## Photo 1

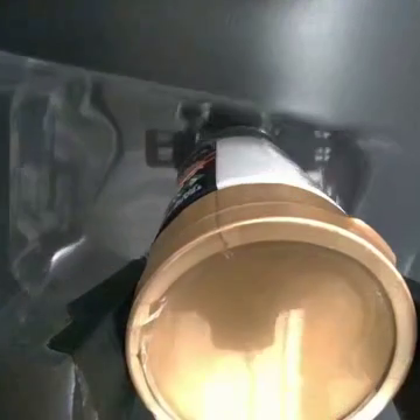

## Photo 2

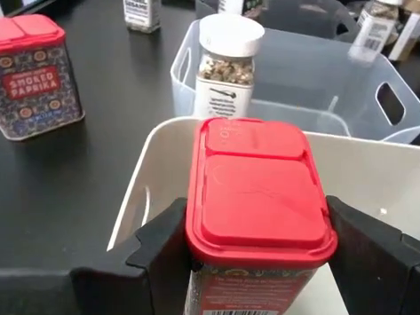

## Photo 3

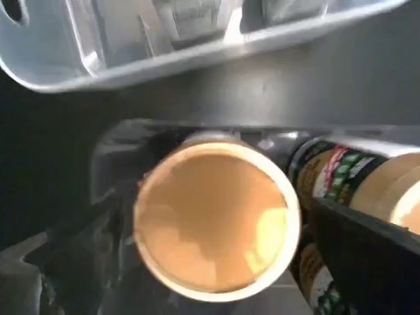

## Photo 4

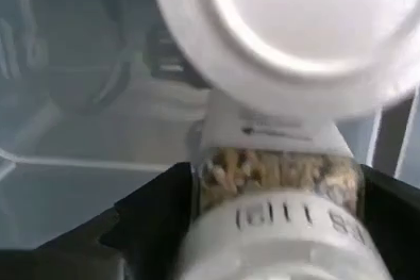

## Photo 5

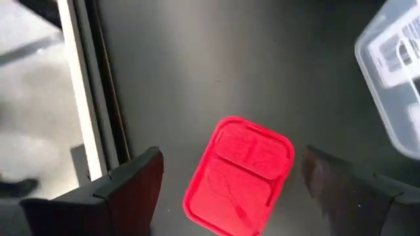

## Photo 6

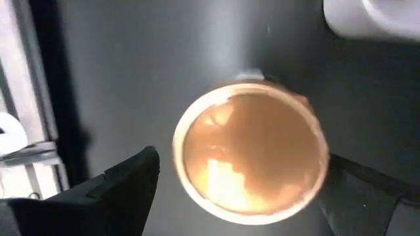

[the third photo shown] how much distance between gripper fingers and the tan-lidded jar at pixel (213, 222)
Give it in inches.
0.6 in.
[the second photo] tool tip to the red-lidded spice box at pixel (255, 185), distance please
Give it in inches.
0.7 in.
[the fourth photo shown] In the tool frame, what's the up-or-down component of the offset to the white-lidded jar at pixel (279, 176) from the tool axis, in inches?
Up by 0.6 in.
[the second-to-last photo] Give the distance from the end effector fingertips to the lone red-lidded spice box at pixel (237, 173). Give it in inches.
0.4 in.
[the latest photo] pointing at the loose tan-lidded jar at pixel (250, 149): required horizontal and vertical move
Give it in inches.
Right by 0.2 in, up by 0.7 in.
